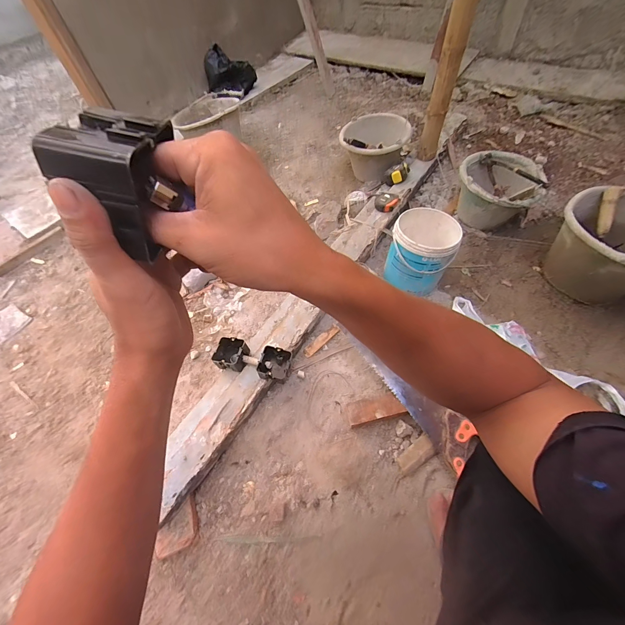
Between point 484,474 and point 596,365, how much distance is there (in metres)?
0.673

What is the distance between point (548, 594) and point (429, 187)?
1.186 metres

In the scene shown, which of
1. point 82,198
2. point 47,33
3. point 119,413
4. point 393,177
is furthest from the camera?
point 47,33

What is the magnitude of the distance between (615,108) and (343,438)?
2352mm

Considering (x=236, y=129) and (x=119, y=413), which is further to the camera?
(x=236, y=129)

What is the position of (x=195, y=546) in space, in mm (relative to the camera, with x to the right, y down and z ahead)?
(-238, 477, 614)

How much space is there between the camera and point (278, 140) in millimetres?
1504

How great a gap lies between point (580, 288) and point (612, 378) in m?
0.252

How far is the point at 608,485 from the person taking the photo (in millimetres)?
184

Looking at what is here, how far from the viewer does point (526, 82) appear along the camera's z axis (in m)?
1.736

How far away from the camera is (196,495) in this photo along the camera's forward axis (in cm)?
66.0

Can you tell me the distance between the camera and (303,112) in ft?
5.452

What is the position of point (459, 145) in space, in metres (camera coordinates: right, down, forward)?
(0.637, -0.726, 1.306)

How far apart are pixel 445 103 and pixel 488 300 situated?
2.206 ft

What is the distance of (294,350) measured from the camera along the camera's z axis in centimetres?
77.1

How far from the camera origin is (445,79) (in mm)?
937

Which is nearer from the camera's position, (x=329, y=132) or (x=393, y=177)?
(x=393, y=177)

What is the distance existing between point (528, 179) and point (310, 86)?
1486 millimetres

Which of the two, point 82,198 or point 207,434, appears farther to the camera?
point 207,434

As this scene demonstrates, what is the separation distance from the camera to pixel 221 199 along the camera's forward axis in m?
0.168

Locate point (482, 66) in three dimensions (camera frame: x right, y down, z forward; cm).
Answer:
(105.4, -151.9, 186.4)

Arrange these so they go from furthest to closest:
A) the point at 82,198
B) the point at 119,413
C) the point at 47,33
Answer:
the point at 47,33 → the point at 119,413 → the point at 82,198

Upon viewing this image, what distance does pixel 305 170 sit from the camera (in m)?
1.298
